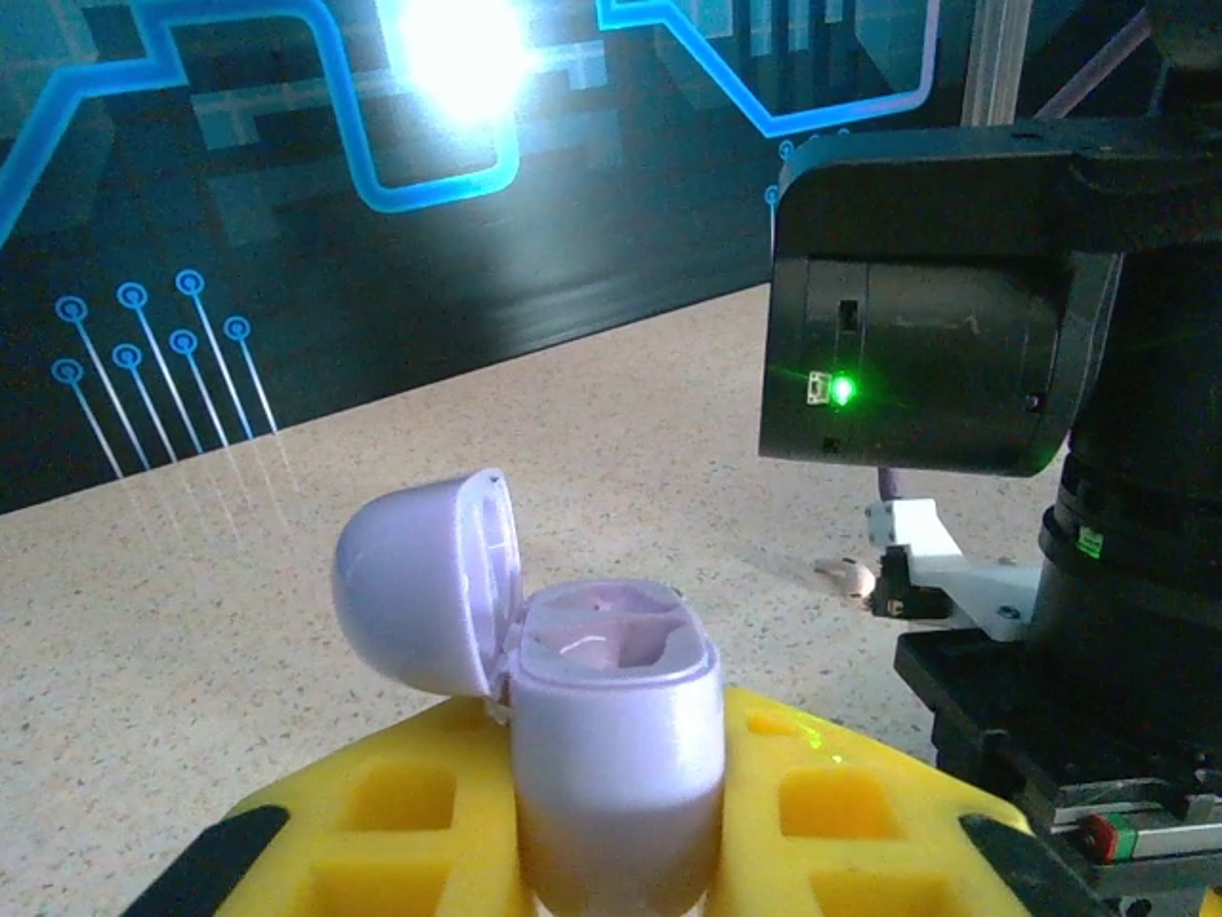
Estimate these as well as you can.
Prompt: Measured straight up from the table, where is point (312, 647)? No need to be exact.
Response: 0 mm

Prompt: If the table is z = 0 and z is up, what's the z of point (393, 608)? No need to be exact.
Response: 208 mm

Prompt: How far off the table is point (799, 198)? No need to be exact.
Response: 218 mm

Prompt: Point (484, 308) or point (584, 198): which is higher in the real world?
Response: Point (584, 198)

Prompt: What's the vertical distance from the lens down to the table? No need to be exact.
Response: 250 mm

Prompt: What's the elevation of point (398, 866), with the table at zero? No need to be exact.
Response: 197 mm

